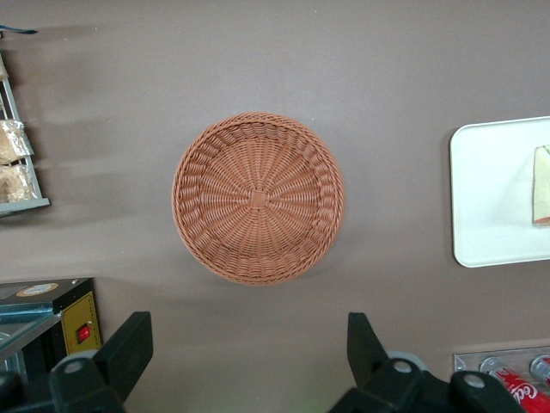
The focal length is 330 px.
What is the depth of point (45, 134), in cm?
60.4
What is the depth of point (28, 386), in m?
0.104
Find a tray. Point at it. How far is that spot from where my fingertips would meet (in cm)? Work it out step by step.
Where the fingertips would meet: at (252, 317), depth ~ 16.3 cm
Tray: at (489, 198), depth ~ 61.5 cm
Forward = object depth - fingertip depth = 61.5 - 16.3 = 45.2 cm
Right of the fingertips ~ 40.6 cm
Down from the fingertips ~ -7.6 cm
Straight-line distance = sqrt(forward**2 + right**2 + down**2) = sqrt(45.2**2 + 40.6**2 + (-7.6)**2) = 61.2 cm
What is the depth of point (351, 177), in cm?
61.3
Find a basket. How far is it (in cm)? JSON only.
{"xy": [257, 198], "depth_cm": 61.1}
